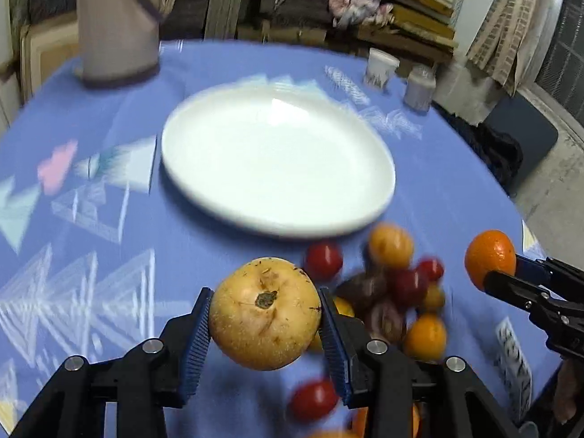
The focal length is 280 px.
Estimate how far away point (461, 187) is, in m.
0.35
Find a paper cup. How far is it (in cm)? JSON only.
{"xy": [382, 66], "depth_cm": 48.7}
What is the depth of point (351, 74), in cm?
57.9
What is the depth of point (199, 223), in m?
0.24
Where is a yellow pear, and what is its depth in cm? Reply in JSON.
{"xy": [265, 313], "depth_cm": 9.5}
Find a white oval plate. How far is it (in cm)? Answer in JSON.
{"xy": [279, 161], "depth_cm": 30.1}
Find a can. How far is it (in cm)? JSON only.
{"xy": [421, 88], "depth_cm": 46.2}
